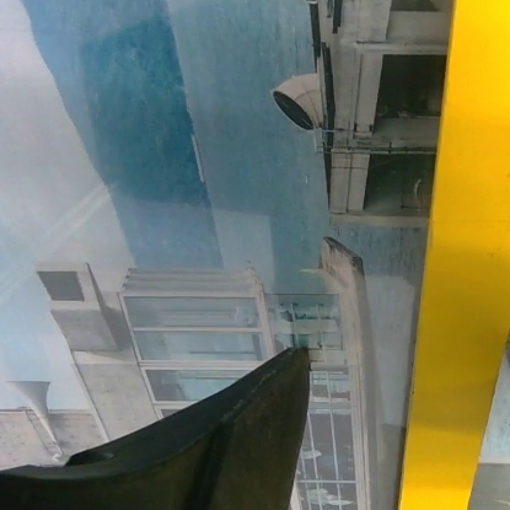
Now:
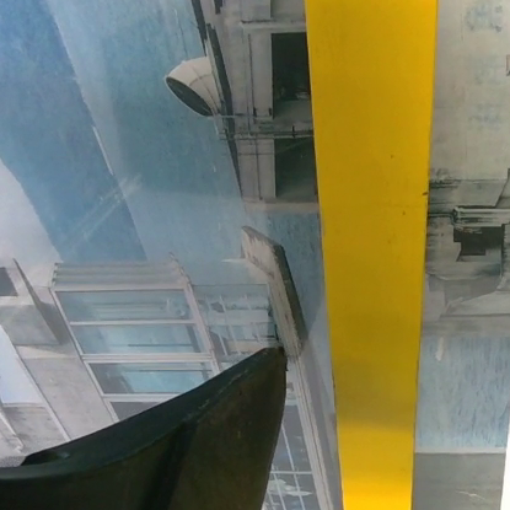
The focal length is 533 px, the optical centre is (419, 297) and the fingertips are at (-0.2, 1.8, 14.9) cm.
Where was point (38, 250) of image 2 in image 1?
[113, 254]
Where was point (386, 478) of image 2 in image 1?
[447, 486]
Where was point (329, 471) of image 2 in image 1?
[374, 480]
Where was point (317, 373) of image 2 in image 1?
[376, 383]
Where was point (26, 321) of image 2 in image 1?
[88, 326]
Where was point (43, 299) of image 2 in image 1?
[110, 304]
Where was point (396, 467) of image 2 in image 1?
[460, 476]
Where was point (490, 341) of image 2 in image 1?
out of view
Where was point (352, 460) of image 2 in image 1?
[416, 468]
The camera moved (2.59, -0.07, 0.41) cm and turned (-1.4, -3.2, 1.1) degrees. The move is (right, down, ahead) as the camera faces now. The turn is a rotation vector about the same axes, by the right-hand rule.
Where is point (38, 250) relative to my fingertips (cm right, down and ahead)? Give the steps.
Match in image 1: (113, 254)
Lens distortion: small
Corrected for the turn = (113, 254) rotated by (1.4, 3.2, -1.1) degrees = (150, 248)
Disparity in x = 150 - 38 = 112 px
Pixels from centre = 150 - 419 = -269 px
Depth = (focal length · move right - pixels from centre · move ahead) / disparity = (533 · 2.59 - (-269) · 0.41) / 112 = (1380.47 - (-110.29)) / 112 = 1490.76 / 112 = 13.3 cm
Right of the camera = (x - centre x) · depth / focal length = (38 - 419) · 13.3 / 533 = -9.5 cm
Down from the camera = (y - centre y) · depth / focal length = (250 - 297) · 13.3 / 533 = -1.2 cm
Offset = (right, down, depth) - fingertips = (-9.5, -1.2, 13.3) - (-0.2, 1.8, 14.9) = (-9.3, -3.0, -1.6) cm
Between the fingers? no
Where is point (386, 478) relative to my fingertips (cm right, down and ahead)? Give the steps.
Match in image 1: (447, 486)
Lens distortion: small
Corrected for the turn = (447, 486) rotated by (1.4, 3.2, -1.1) degrees = (480, 471)
Disparity in x = 480 - 386 = 94 px
Pixels from centre = 480 - 419 = 61 px
Depth = (focal length · move right - pixels from centre · move ahead) / disparity = (533 · 2.59 - 61 · 0.41) / 94 = (1380.47 - 25.01) / 94 = 1355.46 / 94 = 14.4 cm
Right of the camera = (x - centre x) · depth / focal length = (386 - 419) · 14.4 / 533 = -0.9 cm
Down from the camera = (y - centre y) · depth / focal length = (478 - 297) · 14.4 / 533 = 4.9 cm
Offset = (right, down, depth) - fingertips = (-0.9, 4.9, 14.4) - (-0.2, 1.8, 14.9) = (-0.7, 3.1, -0.5) cm
Between the fingers? maybe
